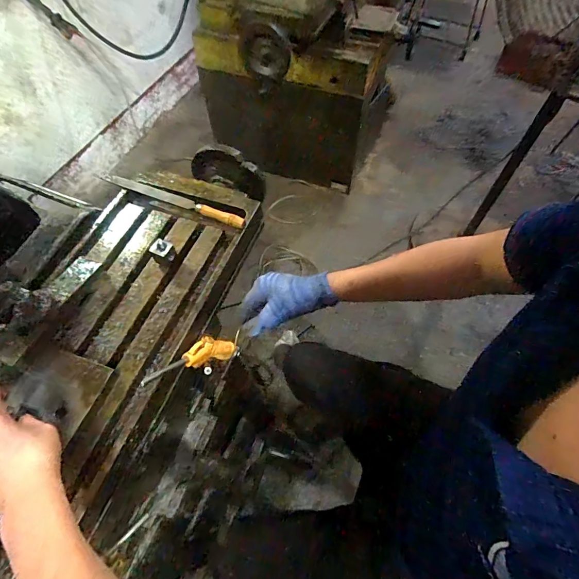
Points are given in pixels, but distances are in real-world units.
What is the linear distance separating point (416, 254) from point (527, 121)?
215.3 centimetres

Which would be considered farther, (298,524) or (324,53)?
(324,53)

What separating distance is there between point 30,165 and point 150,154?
2.202ft

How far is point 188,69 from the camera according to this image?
2.201 metres

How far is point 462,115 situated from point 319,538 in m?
2.158

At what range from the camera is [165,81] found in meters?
2.077

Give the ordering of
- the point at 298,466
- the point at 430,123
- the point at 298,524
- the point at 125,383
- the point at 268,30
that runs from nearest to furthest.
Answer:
the point at 125,383 < the point at 298,524 < the point at 298,466 < the point at 268,30 < the point at 430,123

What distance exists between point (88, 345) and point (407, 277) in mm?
420

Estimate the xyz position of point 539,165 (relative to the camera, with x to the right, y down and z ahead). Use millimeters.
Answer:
(1317, -654, 1909)

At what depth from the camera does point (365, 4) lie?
1347mm

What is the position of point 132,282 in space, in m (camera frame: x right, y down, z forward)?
(-0.231, -0.011, 0.531)

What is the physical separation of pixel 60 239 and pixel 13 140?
1.256 metres

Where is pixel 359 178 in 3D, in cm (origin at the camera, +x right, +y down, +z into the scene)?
(35.8, -56.6, 184.3)

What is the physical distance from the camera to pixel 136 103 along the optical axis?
1.973 meters

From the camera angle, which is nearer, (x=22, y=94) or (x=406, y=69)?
(x=22, y=94)

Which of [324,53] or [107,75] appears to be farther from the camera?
[107,75]

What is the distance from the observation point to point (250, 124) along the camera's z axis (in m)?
1.810

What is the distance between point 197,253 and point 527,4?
1.032m

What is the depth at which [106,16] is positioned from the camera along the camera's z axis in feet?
5.271

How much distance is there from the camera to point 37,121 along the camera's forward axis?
1.498m

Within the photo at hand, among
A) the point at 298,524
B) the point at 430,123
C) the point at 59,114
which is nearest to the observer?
the point at 298,524

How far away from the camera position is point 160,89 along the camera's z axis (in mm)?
2071

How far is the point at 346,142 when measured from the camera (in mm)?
1838
